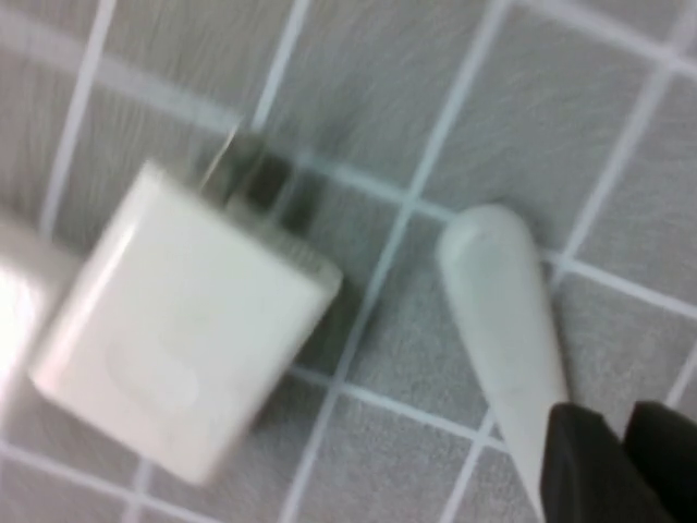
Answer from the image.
Input: Am I right that the white plug block @ x=190, y=311 is wider than 9cm? True or false?
Output: false
Input: How far away from the viewer does the white plug block @ x=190, y=311 sit? I need it in cm. Tell me briefly.
Output: About 13.5cm.
